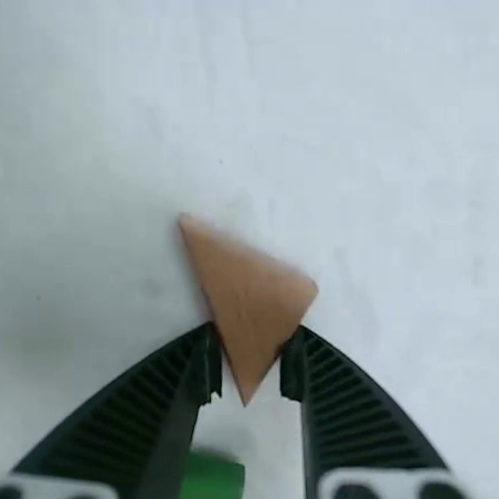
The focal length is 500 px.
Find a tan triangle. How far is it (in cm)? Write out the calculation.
Position in the image: (250, 292)
Edges: (209, 311), (304, 273)
Apparent size = √((304 − 209)² + (311 − 273)²) = 102 px
Actual size ≈ 2.4 cm
Distance = focal length × actual size ÷ apparent size = 500 × 2.4 ÷ 102 = 11.8 cm
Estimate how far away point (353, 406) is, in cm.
9.8
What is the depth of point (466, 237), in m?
0.11
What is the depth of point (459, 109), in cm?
10.1
